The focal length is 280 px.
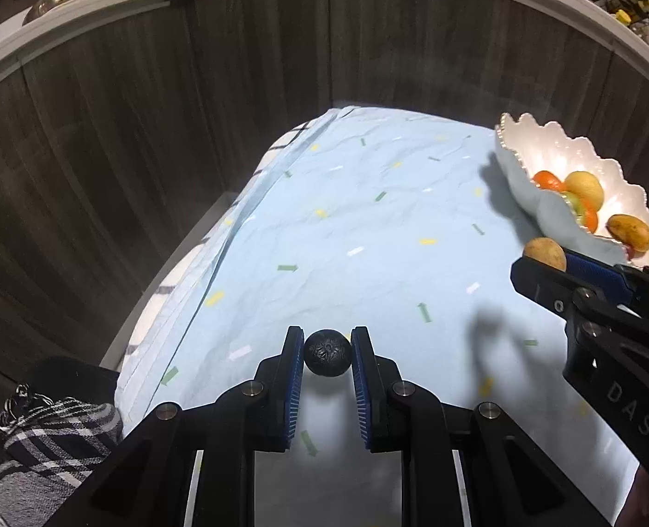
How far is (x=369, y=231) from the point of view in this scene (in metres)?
0.229

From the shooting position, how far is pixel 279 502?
10.9cm

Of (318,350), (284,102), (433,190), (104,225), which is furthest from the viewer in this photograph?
(284,102)

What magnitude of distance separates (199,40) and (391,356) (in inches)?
31.34

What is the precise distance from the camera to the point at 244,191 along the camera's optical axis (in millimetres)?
278

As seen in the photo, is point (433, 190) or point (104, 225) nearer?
point (433, 190)

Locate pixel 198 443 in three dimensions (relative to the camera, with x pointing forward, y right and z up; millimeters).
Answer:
(60, -34, -49)

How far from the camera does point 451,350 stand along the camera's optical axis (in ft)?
0.542

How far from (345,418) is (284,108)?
2.213ft

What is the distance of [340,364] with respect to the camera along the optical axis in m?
0.110

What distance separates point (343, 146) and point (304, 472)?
318mm

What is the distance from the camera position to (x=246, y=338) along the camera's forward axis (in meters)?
0.171

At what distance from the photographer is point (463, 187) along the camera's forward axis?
27.4 cm

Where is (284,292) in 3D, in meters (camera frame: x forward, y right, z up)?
(0.193, -0.027, -0.020)

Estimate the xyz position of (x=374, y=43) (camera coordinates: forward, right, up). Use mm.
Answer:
(433, 98, 437)

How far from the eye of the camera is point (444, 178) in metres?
0.282

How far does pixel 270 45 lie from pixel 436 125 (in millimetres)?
422

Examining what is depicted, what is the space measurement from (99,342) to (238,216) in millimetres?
609

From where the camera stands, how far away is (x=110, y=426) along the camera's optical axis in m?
0.116

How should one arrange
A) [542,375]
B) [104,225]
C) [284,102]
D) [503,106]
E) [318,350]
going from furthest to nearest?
1. [284,102]
2. [104,225]
3. [503,106]
4. [542,375]
5. [318,350]

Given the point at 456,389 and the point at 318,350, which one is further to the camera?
the point at 456,389

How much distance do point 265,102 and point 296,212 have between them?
532 millimetres
